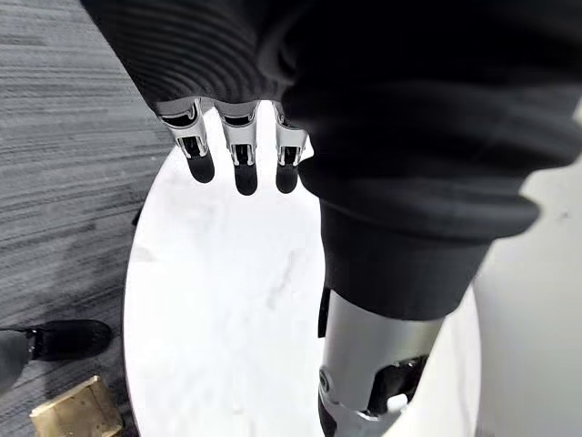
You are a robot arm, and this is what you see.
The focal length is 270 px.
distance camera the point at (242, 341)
~12 inches.

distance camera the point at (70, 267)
~22 inches.

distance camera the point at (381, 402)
~3 inches.

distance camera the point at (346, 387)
~3 inches.

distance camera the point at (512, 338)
~23 inches.

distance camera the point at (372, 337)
~3 inches.

